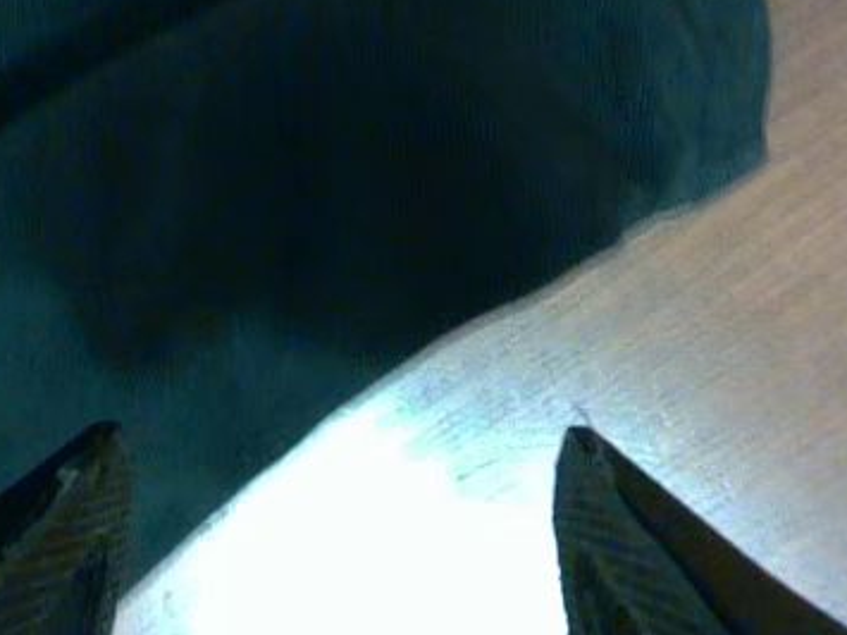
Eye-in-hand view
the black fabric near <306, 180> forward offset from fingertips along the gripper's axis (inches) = 2
